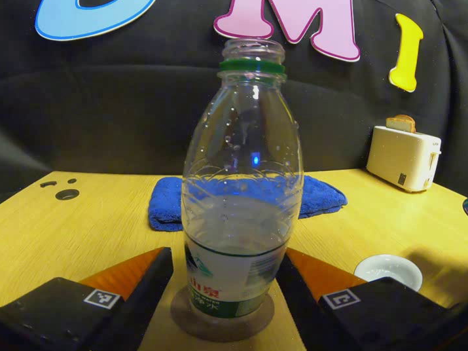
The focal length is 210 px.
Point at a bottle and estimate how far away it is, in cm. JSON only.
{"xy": [239, 203], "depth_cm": 9.1}
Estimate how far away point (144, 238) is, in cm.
24.8
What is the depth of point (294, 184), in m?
0.095
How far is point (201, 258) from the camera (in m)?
0.099
